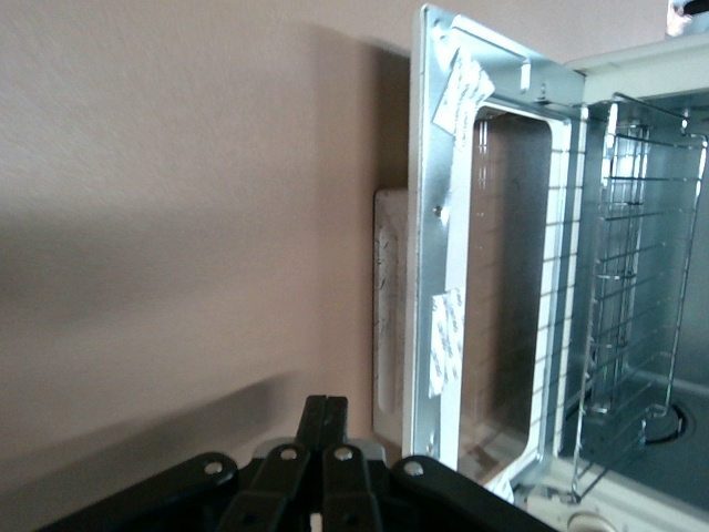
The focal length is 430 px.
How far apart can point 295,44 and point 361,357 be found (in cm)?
15.0

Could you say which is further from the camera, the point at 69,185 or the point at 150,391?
the point at 150,391

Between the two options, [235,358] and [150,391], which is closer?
[150,391]

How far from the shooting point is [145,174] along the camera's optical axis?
0.14 metres

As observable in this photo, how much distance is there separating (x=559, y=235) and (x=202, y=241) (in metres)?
0.24

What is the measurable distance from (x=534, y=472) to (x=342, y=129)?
27.6 centimetres

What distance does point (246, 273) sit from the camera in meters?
0.17

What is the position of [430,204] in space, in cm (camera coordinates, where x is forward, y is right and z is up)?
(19.2, 3.2, 2.8)

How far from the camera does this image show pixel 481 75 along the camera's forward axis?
200mm

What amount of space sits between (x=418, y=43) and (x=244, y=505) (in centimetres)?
17.6

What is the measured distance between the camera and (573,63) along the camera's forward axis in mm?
275

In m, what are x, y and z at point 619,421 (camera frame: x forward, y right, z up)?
(0.378, 0.233, -0.139)

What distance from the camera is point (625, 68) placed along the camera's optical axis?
258 mm

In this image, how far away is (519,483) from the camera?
293 mm

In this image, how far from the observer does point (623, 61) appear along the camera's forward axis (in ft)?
0.84

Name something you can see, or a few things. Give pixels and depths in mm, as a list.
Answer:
- pale handle (388, 321): 227 mm

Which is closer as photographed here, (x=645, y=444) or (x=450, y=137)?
(x=450, y=137)

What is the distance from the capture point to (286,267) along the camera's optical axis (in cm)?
18.3
